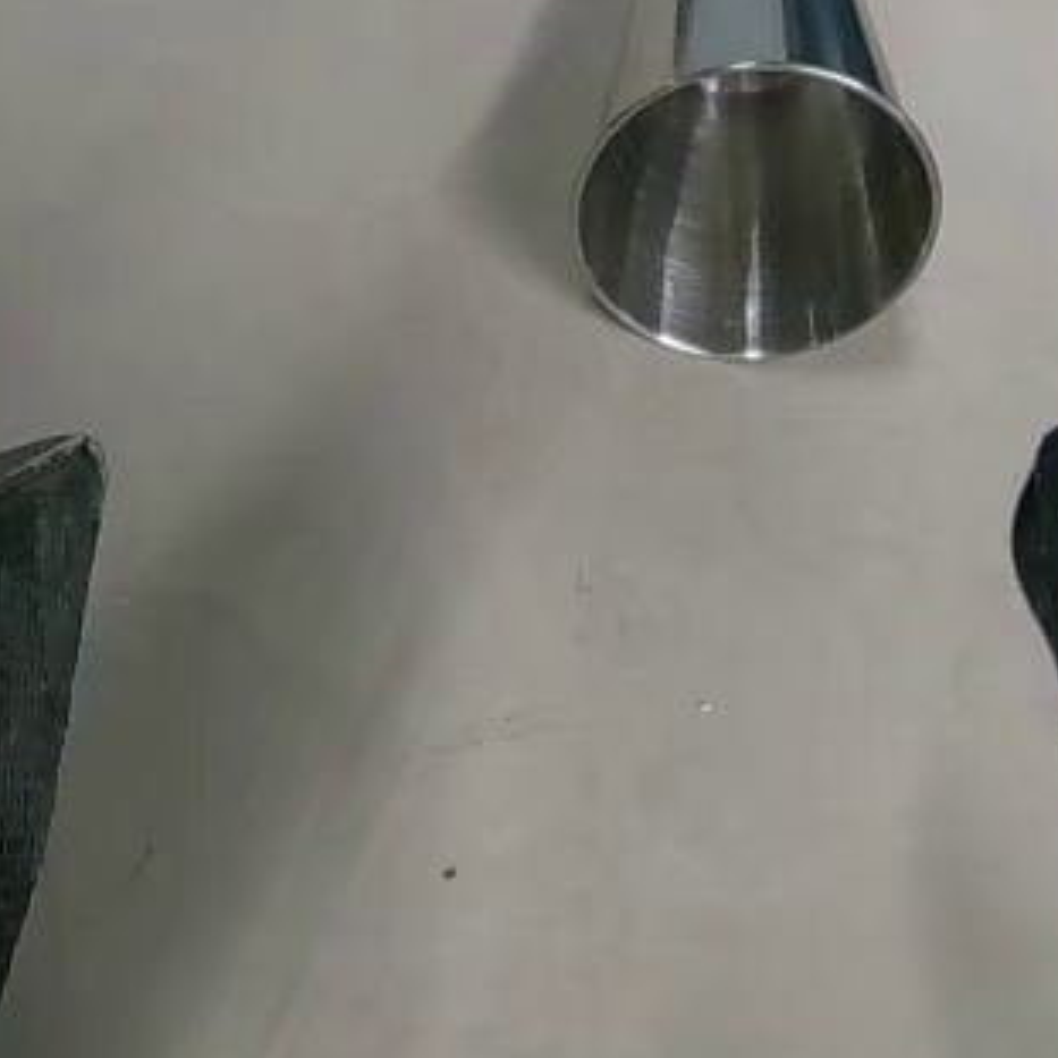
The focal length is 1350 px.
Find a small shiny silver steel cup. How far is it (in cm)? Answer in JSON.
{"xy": [763, 178], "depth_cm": 25.8}
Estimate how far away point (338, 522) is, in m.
0.195
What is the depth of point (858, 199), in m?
0.239
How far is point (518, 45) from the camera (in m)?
0.279
